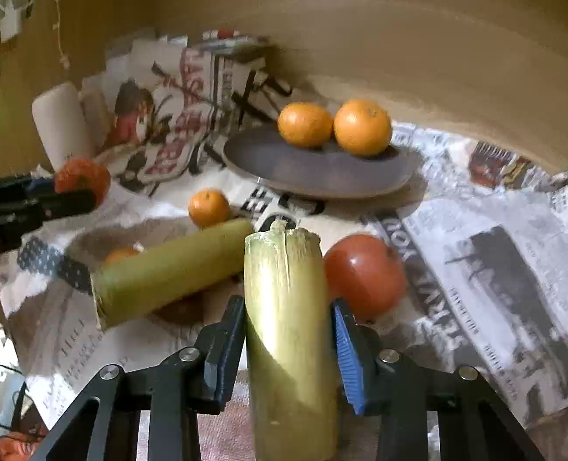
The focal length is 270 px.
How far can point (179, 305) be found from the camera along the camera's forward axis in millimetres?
154

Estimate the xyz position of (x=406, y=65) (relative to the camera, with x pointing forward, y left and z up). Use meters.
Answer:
(0.286, -0.164, 0.224)

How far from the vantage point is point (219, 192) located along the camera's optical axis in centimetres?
21.5

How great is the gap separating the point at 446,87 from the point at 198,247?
0.358 metres

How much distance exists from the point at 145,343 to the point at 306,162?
22.5 centimetres

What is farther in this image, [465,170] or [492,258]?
[465,170]

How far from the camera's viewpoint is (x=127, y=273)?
0.395 ft

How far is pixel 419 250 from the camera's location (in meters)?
0.193

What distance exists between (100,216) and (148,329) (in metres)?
0.148

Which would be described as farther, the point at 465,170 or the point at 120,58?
the point at 120,58

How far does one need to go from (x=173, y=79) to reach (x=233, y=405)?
388mm

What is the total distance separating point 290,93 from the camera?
1.113ft

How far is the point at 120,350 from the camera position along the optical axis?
13.0 centimetres

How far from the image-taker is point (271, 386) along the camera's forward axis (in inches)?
3.37

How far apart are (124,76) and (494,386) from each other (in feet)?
1.784

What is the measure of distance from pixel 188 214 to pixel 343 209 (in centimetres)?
13.6

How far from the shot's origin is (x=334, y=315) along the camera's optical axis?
0.344 feet

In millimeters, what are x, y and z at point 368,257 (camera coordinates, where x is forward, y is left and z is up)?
(135, -44, -14)

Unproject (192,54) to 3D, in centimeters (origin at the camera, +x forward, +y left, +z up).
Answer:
(28.7, 12.1, 23.4)

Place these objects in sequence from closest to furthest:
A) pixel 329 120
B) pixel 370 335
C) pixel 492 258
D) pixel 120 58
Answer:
pixel 370 335 < pixel 492 258 < pixel 329 120 < pixel 120 58

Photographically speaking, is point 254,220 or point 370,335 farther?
point 254,220

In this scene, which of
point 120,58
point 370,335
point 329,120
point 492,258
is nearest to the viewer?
point 370,335

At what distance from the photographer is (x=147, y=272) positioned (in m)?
0.127
